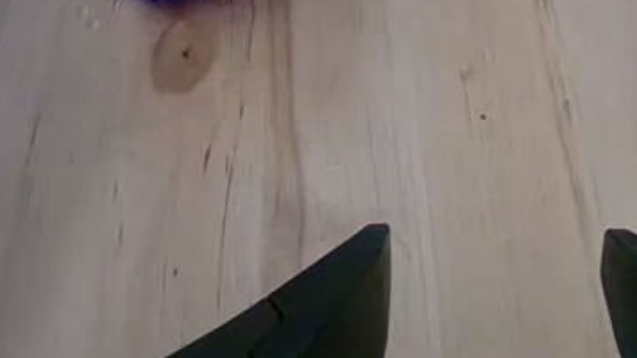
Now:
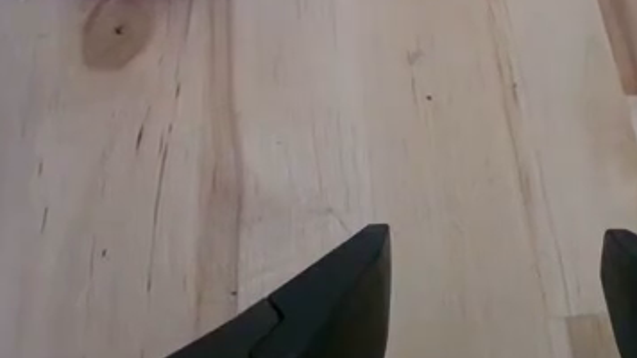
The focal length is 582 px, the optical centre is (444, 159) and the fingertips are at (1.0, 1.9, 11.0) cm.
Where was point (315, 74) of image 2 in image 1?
[372, 93]
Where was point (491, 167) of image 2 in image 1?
[545, 184]
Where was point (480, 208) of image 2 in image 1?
[535, 224]
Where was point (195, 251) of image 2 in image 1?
[261, 270]
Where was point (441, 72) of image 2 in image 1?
[493, 90]
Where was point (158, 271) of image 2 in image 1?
[226, 290]
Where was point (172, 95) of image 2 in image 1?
[236, 117]
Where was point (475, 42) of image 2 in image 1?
[526, 59]
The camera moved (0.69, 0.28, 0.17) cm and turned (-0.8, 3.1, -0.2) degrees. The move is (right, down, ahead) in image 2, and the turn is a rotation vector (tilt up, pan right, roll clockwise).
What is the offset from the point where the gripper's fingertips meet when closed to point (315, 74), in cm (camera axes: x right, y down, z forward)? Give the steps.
In image 1: (372, 93)
Lens distortion: small
With the camera's turn undone = (372, 93) rotated by (0.8, -3.1, 0.2) degrees = (340, 84)
Shift in x = 340 - 315 = 25 px
Pixels from centre = 340 - 444 = -104 px
Depth = (focal length * move right - pixels from centre * move ahead) / shift = (582 * 0.69 - (-104) * 0.17) / 25 = (401.58 - (-17.68)) / 25 = 419.26 / 25 = 16.8 cm
Right of the camera = (x - centre x) * depth / focal length = (315 - 444) * 16.8 / 582 = -3.7 cm
Down from the camera = (y - centre y) * depth / focal length = (74 - 159) * 16.8 / 582 = -2.5 cm
From the fingertips = (right, down, depth) - fingertips = (-3.7, -2.5, 16.8) - (1.0, 1.9, 11.0) = (-4.7, -4.4, 5.8) cm
Would closing now pinch that exact spot? no
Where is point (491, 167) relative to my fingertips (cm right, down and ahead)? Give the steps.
In image 1: (545, 184)
Lens distortion: small
With the camera's turn undone = (545, 184) rotated by (0.8, -3.1, 0.2) degrees = (513, 176)
Shift in x = 513 - 491 = 22 px
Pixels from centre = 513 - 444 = 69 px
Depth = (focal length * move right - pixels from centre * move ahead) / shift = (582 * 0.69 - 69 * 0.17) / 22 = (401.58 - 11.73) / 22 = 389.85 / 22 = 17.7 cm
Right of the camera = (x - centre x) * depth / focal length = (491 - 444) * 17.7 / 582 = 1.4 cm
Down from the camera = (y - centre y) * depth / focal length = (167 - 159) * 17.7 / 582 = 0.2 cm
From the fingertips = (right, down, depth) - fingertips = (1.4, 0.2, 17.7) - (1.0, 1.9, 11.0) = (0.4, -1.7, 6.7) cm
Would closing now pinch that exact spot? no
